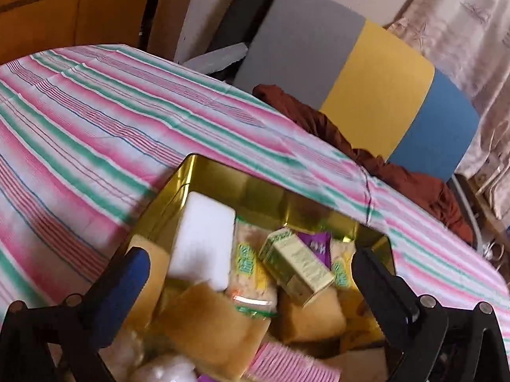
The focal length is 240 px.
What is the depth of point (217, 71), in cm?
72.3
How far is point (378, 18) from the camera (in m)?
0.86
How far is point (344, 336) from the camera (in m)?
0.18
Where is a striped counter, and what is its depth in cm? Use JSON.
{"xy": [95, 139], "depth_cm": 28.8}
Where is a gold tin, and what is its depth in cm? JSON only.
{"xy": [213, 174], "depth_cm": 27.6}
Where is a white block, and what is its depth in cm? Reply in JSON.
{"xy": [201, 241], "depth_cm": 21.5}
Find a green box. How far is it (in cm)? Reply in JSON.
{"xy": [297, 266], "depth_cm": 19.5}
